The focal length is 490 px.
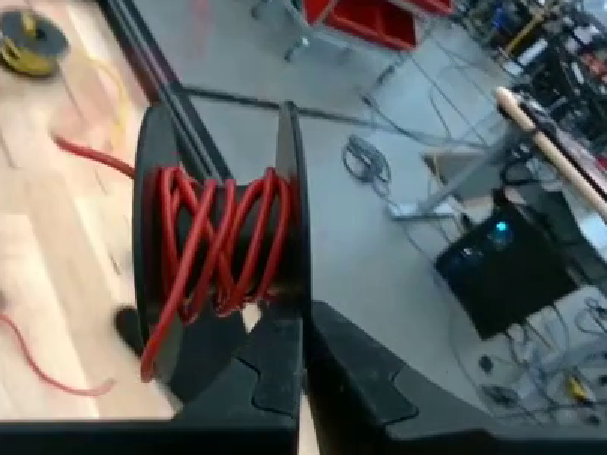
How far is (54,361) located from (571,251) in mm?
2265

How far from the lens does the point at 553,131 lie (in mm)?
2126

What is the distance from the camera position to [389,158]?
9.918 feet

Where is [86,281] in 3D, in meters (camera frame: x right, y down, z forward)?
(-0.169, 0.042, 0.363)

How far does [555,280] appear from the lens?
2.16 meters

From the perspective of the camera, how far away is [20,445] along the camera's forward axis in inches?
1.28

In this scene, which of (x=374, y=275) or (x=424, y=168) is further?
(x=424, y=168)

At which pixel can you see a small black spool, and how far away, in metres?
[223, 241], 0.116 metres

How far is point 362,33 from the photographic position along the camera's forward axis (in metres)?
3.24

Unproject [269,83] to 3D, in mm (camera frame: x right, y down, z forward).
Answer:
(-189, -779, 2640)

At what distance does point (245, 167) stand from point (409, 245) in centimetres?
95.5

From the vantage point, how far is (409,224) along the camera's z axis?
262.6 centimetres

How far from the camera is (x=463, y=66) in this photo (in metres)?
5.16

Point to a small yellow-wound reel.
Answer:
[23, 45]

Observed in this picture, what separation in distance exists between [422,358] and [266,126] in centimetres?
124.8

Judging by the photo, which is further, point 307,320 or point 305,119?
point 305,119

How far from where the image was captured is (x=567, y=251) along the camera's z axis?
2.16 m

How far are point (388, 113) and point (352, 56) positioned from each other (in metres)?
0.67

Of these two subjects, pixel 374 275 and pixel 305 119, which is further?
pixel 305 119
